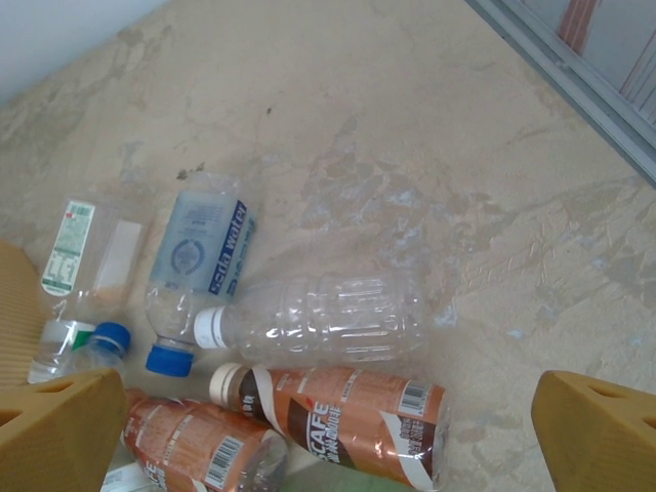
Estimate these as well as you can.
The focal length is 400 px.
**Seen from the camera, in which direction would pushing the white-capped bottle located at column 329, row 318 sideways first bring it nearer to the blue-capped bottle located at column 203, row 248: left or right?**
left

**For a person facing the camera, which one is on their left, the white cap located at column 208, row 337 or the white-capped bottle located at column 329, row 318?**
the white-capped bottle

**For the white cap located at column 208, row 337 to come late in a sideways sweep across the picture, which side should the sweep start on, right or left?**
right

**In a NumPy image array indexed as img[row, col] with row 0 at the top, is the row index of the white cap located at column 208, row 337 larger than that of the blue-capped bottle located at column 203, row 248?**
yes

